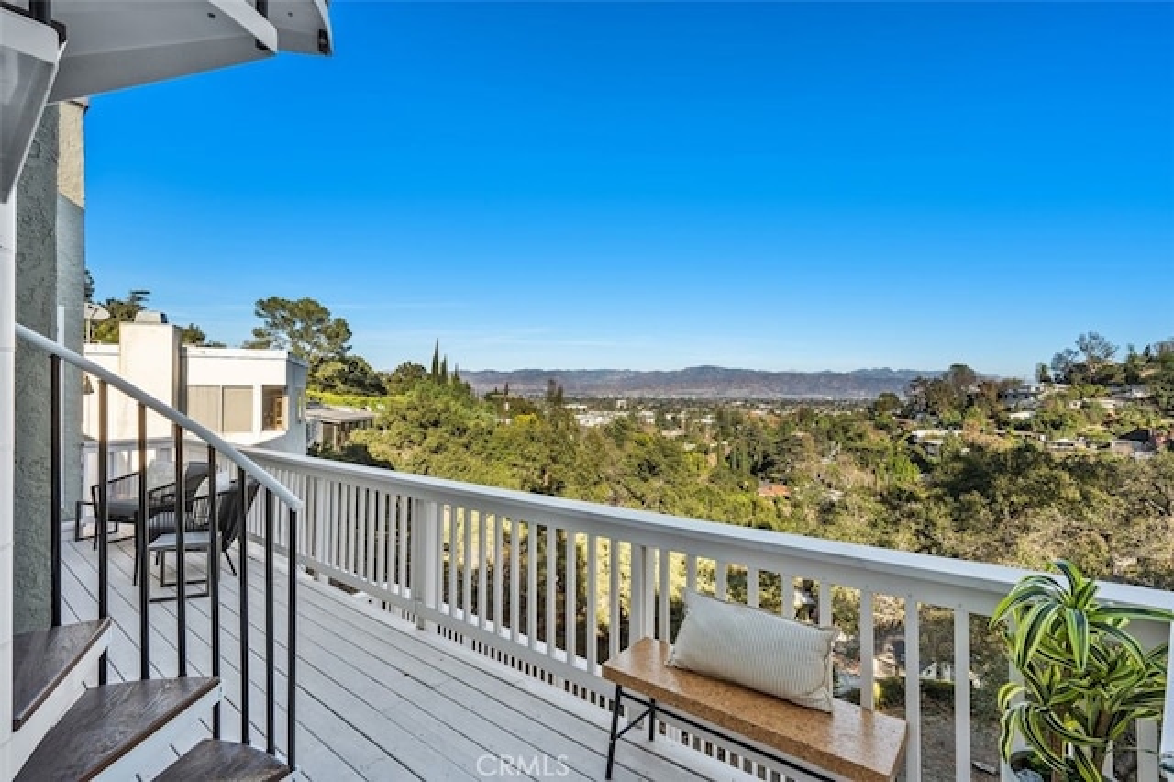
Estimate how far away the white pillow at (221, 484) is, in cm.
550.4
